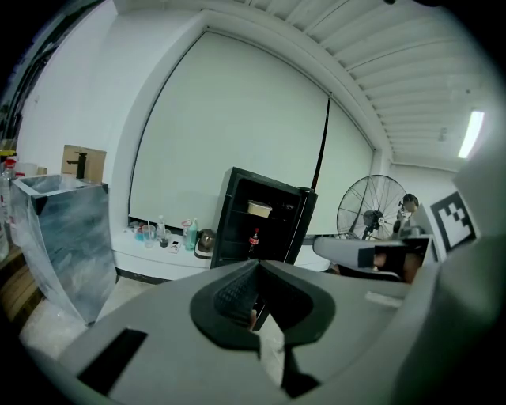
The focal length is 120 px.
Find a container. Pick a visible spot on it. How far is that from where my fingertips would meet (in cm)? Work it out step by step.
Where the fingertips would meet: at (263, 257), depth ≈ 11.0 cm
Container: at (257, 209), depth ≈ 54.0 cm
Forward = object depth − fingertip depth = 54.0 − 11.0 = 43.0 cm
Right of the fingertips ≈ 0.3 cm
Down from the fingertips ≈ -2.2 cm
Total distance = √(forward² + right² + down²) = √(43.0² + 0.3² + (-2.2)²) = 43.1 cm
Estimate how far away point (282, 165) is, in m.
1.13
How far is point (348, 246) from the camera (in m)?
0.10
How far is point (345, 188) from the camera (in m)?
1.61
